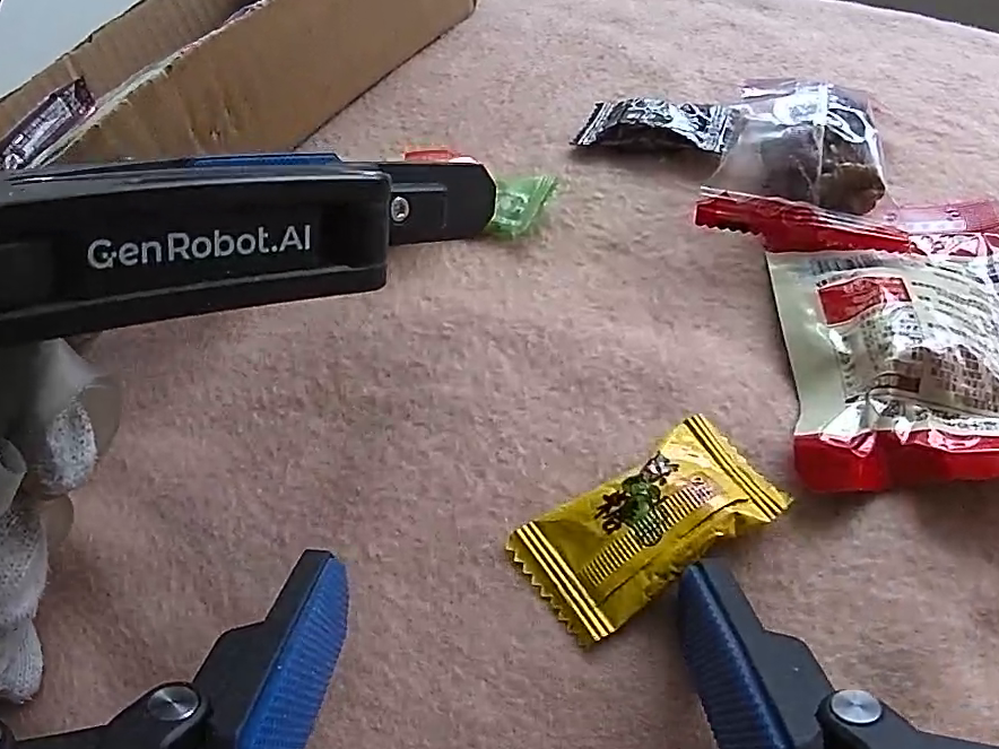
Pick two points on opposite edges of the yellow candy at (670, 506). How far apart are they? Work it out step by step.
True span ≈ 4.8 cm
Endpoints: (540, 598), (744, 455)
Span in pixels = √((744 - 540)² + (598 - 455)²) = 249 px
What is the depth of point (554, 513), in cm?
13.1
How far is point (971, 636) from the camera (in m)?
0.10
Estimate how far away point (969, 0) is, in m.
0.51
